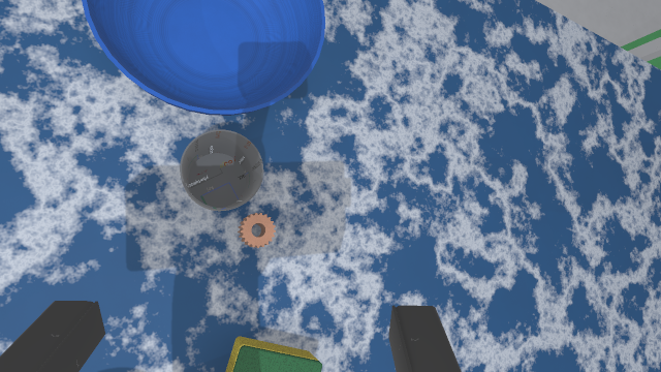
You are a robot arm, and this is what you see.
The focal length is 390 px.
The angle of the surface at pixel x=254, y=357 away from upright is 90°.
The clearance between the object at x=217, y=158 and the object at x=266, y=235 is 1.2 cm.
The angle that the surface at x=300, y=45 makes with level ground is 56°.
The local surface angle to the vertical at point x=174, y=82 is 52°.
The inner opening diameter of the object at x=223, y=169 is 5.5 cm.
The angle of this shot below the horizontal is 69°.
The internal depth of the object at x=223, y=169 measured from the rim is 5.6 cm.
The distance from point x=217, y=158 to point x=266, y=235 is 7.8 cm.
